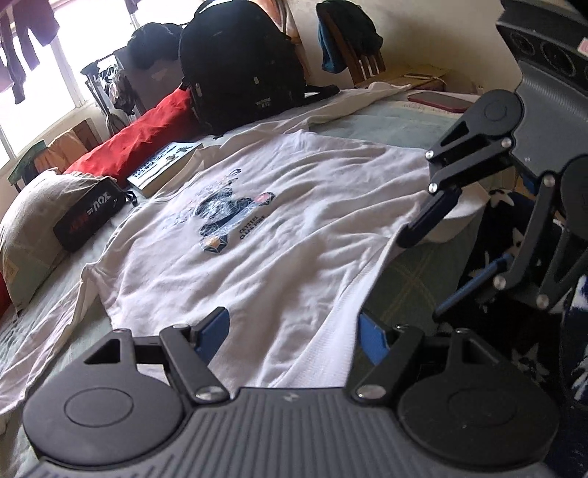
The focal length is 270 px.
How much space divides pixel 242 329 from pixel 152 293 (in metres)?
0.135

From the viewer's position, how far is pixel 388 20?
1.109 meters

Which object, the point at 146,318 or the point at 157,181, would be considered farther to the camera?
the point at 157,181

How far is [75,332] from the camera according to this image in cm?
26.6

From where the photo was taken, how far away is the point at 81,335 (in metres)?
0.259

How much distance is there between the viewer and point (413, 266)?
207mm

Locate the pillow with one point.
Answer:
(35,217)

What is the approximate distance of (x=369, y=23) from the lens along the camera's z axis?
1.005m

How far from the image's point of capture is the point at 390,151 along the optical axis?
0.339 metres

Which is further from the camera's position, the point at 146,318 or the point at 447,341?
the point at 146,318

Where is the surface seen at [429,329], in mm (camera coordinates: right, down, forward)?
(105, 62, 183)

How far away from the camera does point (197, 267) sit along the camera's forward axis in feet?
0.914

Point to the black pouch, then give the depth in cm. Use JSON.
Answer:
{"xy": [89, 218], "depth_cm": 52.9}

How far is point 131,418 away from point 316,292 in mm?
171

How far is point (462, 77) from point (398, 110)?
117.0 cm

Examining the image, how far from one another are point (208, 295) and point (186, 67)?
0.741 meters

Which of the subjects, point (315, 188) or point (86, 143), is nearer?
point (315, 188)

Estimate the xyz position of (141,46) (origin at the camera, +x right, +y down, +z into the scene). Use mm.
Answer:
(-1006, -1354, 1257)

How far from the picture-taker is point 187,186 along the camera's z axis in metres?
0.465
